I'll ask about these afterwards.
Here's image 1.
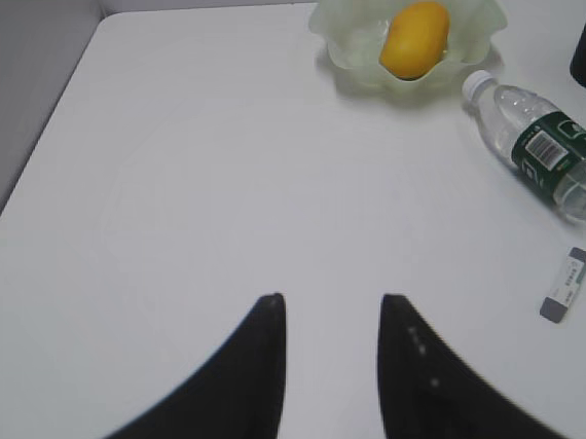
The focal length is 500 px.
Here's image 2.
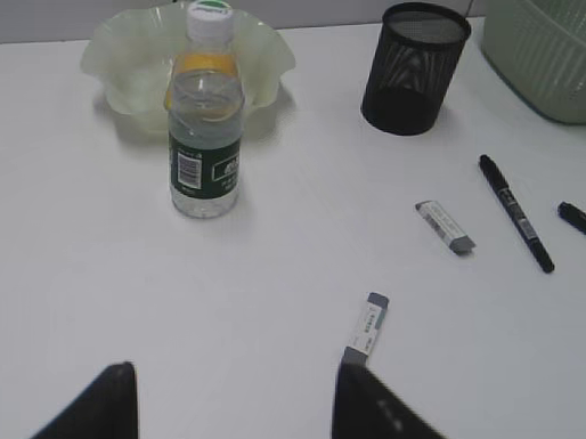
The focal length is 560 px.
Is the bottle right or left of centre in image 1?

right

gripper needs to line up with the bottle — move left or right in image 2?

left

